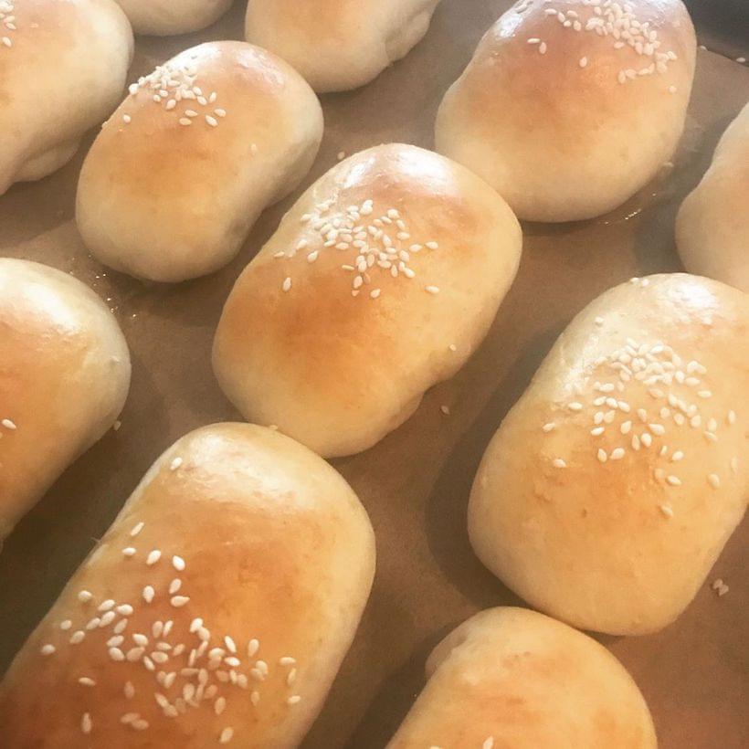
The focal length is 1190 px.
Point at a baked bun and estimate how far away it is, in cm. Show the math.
Position in the image: (366, 298)
Edges: (251, 418), (476, 177)
Size in the image = √((476 − 251)² + (418 − 177)²) = 330 px
True size ≈ 7.8 cm
Distance from the camera = focal length × true size ÷ size in the image = 1190 × 7.8 ÷ 330 = 28.1 cm
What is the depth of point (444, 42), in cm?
35.6
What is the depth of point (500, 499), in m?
0.27
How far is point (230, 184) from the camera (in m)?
0.30
